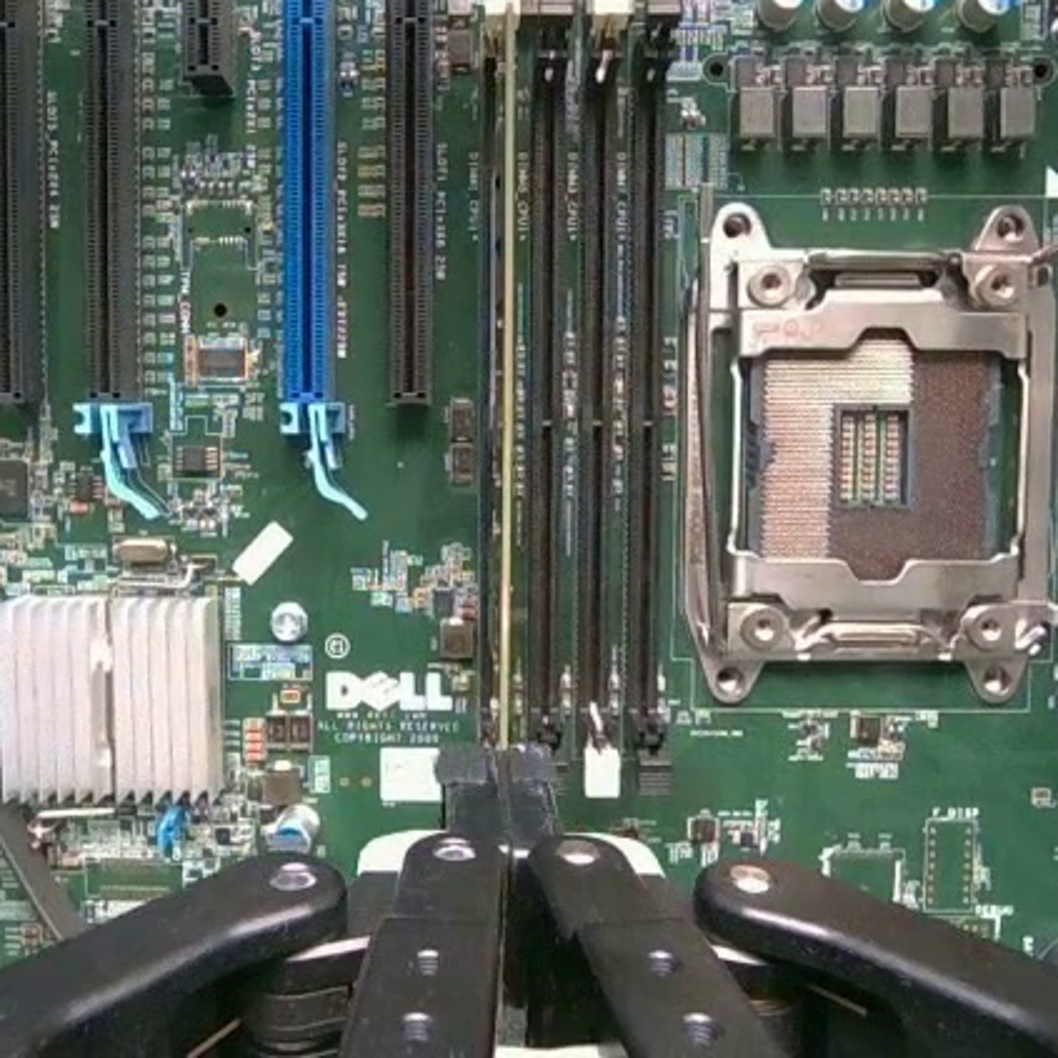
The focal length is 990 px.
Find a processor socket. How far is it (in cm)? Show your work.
Location: (869, 431)
Opposite edges: (870, 251), (870, 659)
Apparent size = 659 - 251 = 408 px
Actual size ~ 8.4 cm
Depth = focal length * actual size / apparent size = 990 * 8.4 / 408 = 20.4 cm
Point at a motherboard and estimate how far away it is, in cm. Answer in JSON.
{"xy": [518, 321], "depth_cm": 20.4}
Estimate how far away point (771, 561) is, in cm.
20.1
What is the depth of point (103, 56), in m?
0.198
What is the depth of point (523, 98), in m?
0.202
